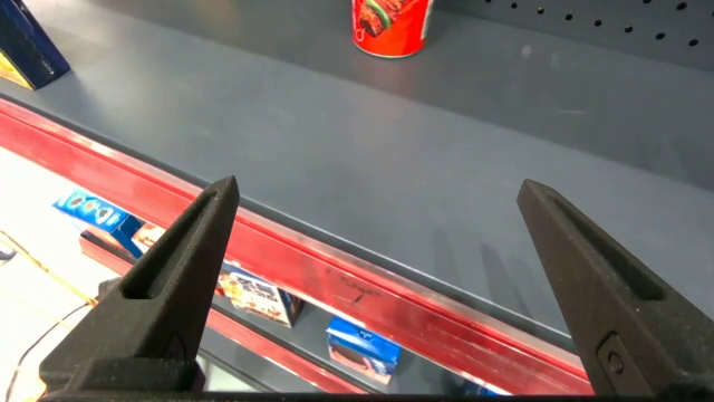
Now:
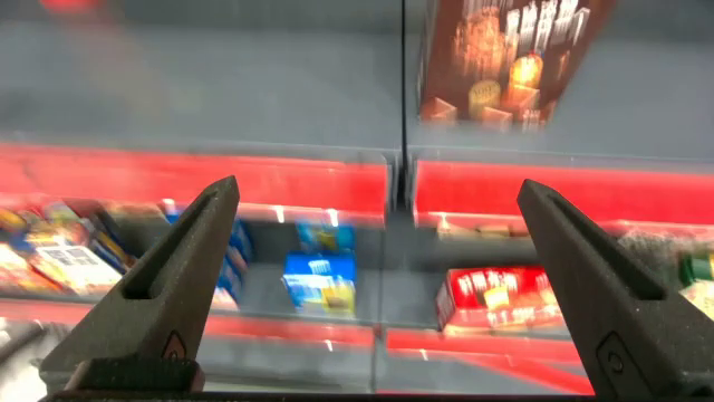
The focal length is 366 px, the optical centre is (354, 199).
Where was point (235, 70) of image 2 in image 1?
hidden
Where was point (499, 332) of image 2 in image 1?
out of view
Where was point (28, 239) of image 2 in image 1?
hidden
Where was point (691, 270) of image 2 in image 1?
out of view
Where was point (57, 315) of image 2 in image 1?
hidden
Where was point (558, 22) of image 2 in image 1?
out of view
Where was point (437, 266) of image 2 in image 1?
out of view
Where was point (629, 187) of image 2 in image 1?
out of view
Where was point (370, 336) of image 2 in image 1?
out of view
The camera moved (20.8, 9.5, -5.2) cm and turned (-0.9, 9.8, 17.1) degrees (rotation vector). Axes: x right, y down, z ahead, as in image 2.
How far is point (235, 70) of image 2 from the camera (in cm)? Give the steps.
Same point in image 1: hidden, so can't triangulate
Depth ~ 28.6 cm
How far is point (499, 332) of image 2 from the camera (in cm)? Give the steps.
Same point in image 1: out of view, so can't triangulate
Depth ~ 54.0 cm
